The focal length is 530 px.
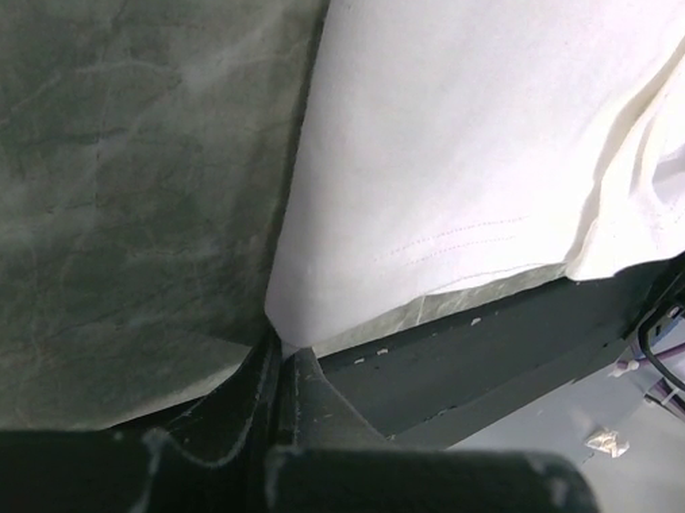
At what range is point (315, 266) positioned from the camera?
0.131 meters

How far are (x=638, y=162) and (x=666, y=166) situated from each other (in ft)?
0.088

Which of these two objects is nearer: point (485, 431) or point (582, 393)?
point (485, 431)

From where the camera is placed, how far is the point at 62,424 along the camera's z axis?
12.1 centimetres

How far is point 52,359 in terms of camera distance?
4.25 inches

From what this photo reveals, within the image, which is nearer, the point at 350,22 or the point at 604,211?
the point at 350,22

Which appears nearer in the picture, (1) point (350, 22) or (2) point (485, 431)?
(1) point (350, 22)

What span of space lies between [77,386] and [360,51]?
3.76 inches

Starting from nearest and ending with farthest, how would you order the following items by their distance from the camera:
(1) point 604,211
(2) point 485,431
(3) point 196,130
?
(3) point 196,130, (1) point 604,211, (2) point 485,431

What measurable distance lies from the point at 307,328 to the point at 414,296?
0.041 meters

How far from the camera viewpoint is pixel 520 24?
0.127m

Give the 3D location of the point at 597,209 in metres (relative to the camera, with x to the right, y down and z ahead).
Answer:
(0.098, -0.018, 0.210)

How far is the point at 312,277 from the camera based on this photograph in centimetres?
13.2

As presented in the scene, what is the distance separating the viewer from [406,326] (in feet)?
0.636

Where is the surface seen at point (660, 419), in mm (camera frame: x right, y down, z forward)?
(451, 232, 766)

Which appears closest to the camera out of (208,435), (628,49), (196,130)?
(208,435)

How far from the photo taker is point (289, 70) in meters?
0.100

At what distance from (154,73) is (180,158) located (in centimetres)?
1.7

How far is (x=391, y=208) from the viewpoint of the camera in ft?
0.455

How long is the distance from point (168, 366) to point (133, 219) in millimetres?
48

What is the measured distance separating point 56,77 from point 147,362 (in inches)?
2.84

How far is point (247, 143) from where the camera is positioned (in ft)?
0.343

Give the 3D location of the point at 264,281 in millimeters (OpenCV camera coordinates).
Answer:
(-20, 6, 133)
